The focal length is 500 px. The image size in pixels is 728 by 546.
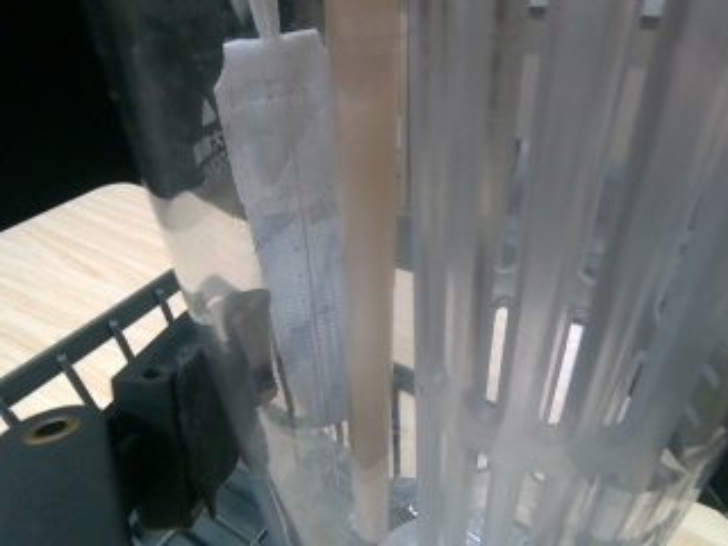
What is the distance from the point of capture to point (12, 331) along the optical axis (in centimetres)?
34.3

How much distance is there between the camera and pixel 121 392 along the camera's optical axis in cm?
6.7

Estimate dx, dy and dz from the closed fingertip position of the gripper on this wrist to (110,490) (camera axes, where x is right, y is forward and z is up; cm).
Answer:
(-4.4, -5.8, -1.6)

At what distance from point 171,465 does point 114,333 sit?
13.1 centimetres

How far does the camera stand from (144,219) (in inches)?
17.87

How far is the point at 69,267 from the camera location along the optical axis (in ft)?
1.317

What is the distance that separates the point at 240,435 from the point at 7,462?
0.109 ft

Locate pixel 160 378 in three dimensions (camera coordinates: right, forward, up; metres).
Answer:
(-0.027, 0.068, -0.014)

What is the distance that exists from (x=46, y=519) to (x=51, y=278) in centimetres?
39.7

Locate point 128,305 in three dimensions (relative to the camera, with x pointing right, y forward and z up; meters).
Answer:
(-0.086, 0.190, -0.012)

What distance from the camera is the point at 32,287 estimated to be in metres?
0.382

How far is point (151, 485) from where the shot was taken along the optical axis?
71 mm

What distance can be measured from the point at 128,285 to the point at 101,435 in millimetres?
343

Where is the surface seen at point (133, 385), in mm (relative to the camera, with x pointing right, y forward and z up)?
(-30, 67, -15)

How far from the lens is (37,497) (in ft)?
0.174

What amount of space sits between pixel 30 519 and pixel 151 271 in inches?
14.33

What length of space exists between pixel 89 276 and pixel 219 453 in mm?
360

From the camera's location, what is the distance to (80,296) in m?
0.369

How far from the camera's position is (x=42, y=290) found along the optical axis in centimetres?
37.8
